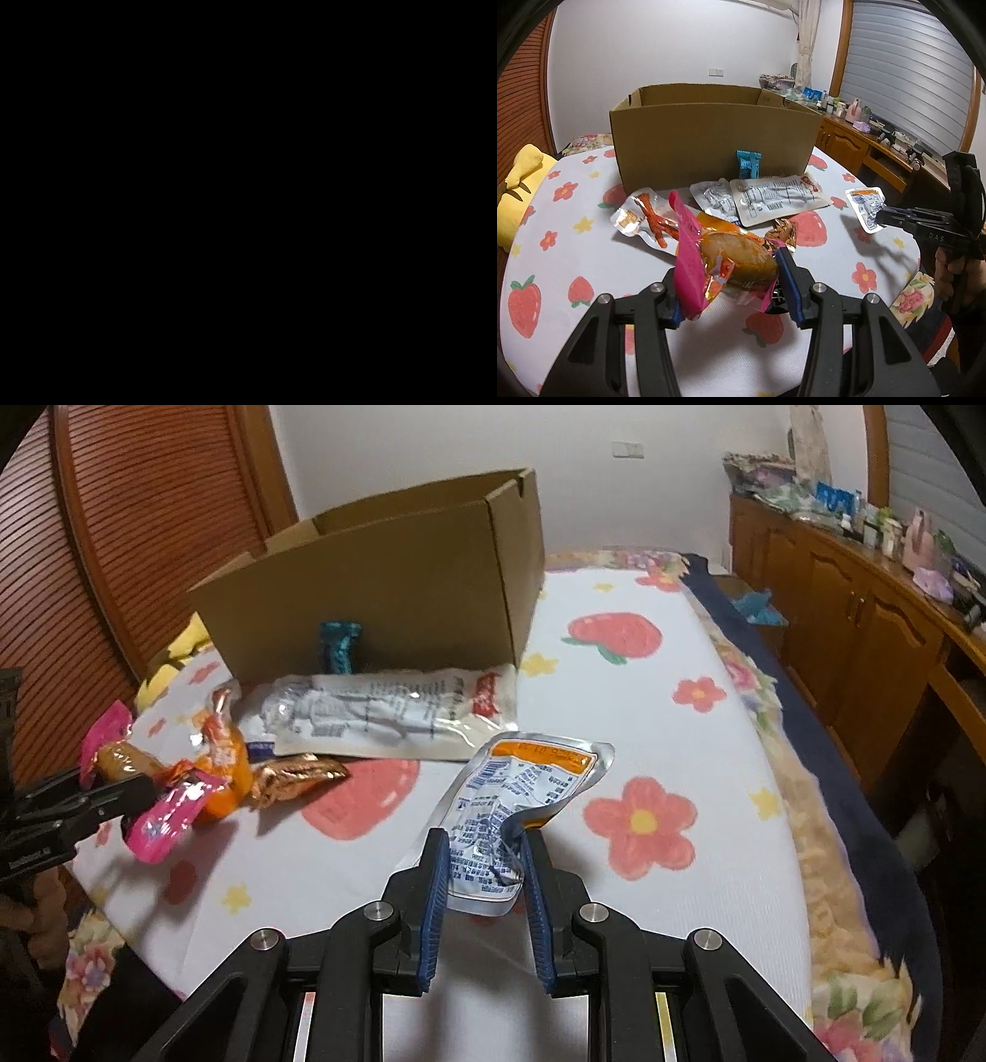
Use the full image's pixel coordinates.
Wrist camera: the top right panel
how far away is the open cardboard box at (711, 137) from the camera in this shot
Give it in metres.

0.224

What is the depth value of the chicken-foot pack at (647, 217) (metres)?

0.190

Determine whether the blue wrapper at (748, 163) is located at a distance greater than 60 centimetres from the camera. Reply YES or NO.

NO

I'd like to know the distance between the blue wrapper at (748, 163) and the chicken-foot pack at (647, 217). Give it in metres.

0.148

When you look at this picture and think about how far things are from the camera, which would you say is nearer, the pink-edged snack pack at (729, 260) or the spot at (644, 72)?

pink-edged snack pack at (729, 260)

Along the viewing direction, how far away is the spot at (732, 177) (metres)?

0.283

